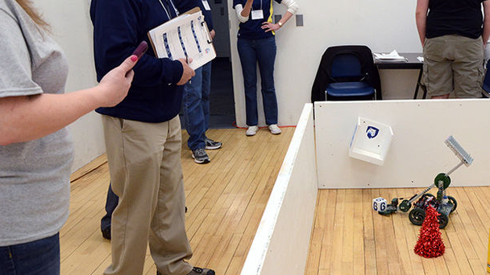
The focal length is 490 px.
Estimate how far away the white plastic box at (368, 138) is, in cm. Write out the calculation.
Endpoints: (376, 121), (364, 161)
True size ≈ 23.9 cm
Apparent size = √((376 − 364)² + (161 − 121)²) = 42 px
Distance = focal length × true size ÷ apparent size = 490 × 23.9 ÷ 42 = 278.8 cm
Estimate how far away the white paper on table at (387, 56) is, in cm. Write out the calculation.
Endpoints: (373, 57), (404, 57)
True size ≈ 26.5 cm
Apparent size = 404 − 373 = 31 px
Distance = focal length × true size ÷ apparent size = 490 × 26.5 ÷ 31 = 418.9 cm
